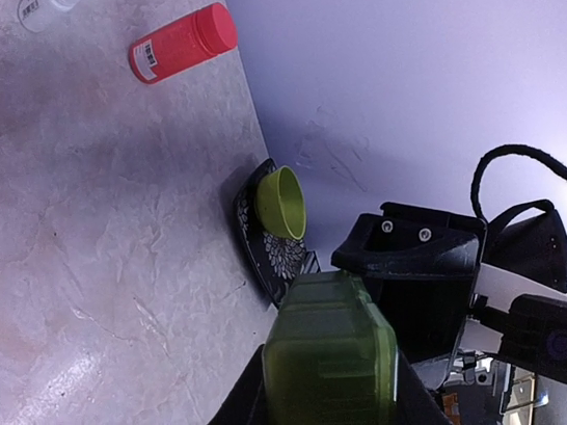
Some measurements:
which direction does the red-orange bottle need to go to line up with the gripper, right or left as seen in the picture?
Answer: right
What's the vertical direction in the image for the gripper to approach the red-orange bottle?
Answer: up
